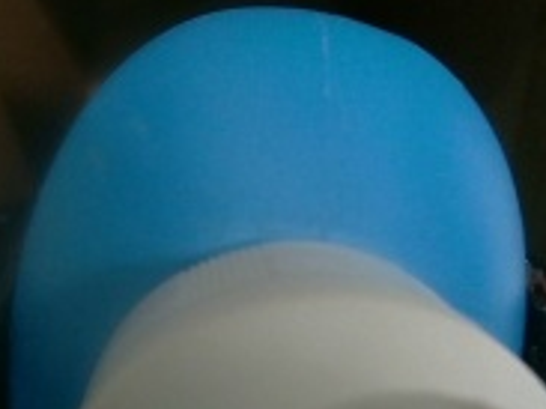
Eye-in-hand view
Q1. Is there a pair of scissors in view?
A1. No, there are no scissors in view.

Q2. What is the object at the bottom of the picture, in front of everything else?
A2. A white ridged cap

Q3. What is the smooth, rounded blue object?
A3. A plastic bottle

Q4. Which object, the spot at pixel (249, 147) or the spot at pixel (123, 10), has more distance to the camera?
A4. spot at pixel (123, 10)

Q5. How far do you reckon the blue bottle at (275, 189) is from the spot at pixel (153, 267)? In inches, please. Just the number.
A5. 0.6

